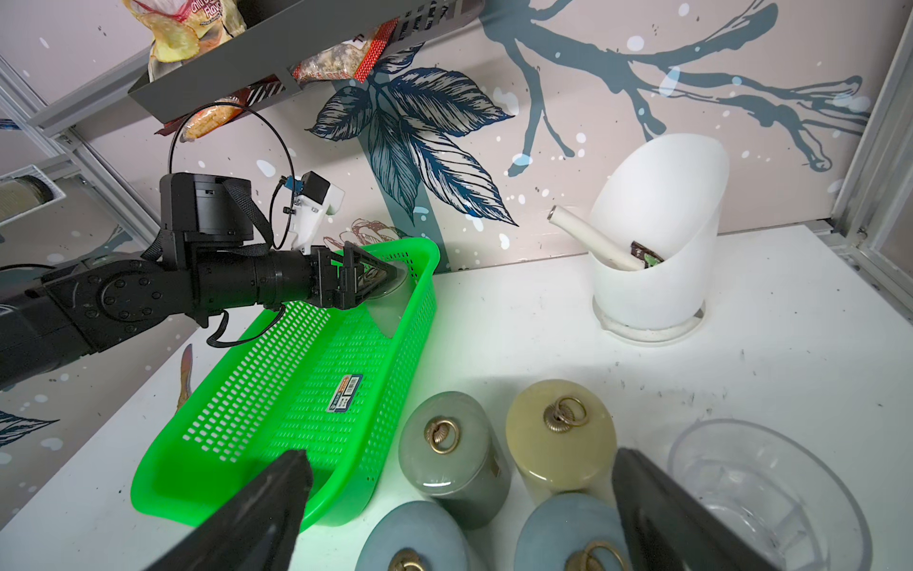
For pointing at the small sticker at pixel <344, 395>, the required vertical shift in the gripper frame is down.
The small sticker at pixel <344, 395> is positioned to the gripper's left.
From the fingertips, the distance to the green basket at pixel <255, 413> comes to 0.446 meters.
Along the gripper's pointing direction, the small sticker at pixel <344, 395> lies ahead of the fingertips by 0.264 meters.
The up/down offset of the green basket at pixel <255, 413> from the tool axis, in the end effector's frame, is 0.251 meters down.
